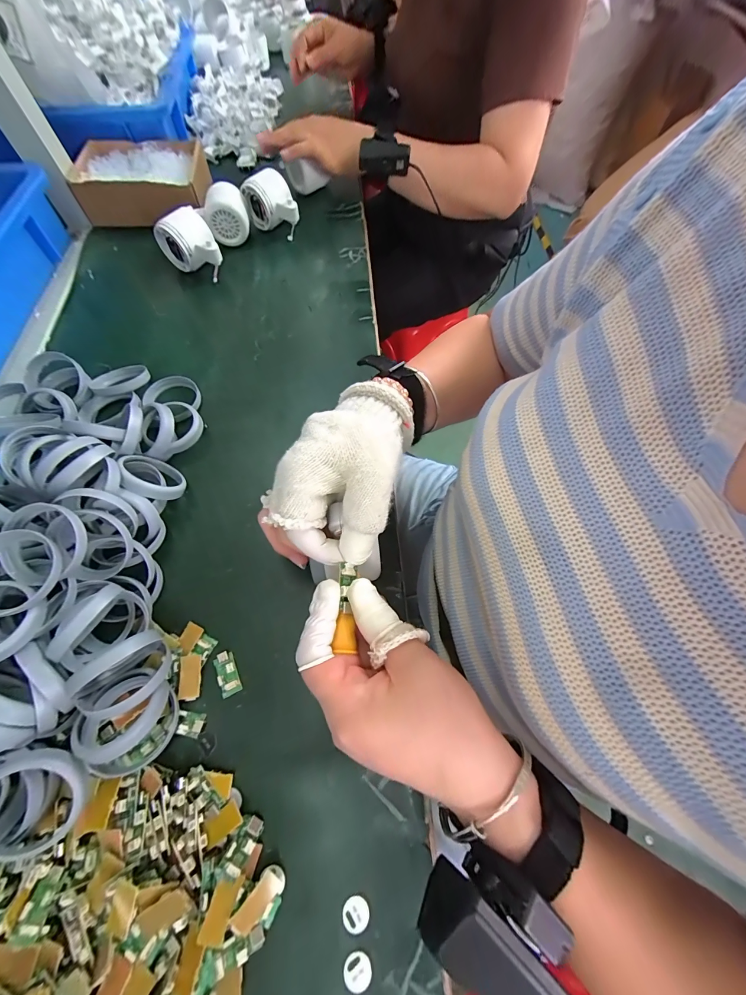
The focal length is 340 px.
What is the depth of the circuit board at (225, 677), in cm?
27.6
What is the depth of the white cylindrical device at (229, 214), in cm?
47.8
